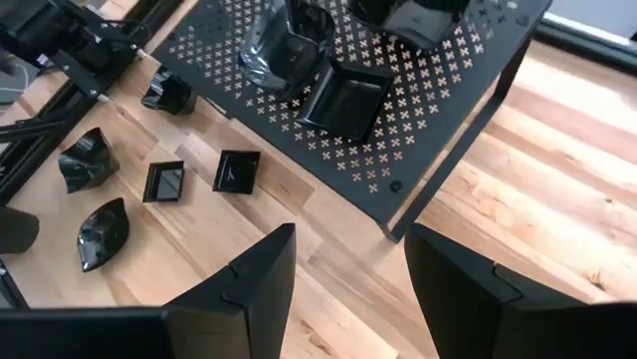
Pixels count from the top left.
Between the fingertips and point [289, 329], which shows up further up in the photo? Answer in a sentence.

In the photo, the fingertips appear further up.

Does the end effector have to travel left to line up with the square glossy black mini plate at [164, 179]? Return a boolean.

true

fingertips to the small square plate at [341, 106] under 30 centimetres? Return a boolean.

true

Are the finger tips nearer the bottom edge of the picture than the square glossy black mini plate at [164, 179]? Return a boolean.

True.

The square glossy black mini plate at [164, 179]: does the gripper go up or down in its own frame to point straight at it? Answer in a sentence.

The gripper should go down.

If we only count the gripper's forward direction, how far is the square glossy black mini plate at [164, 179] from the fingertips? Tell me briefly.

Approx. 35.3 centimetres.

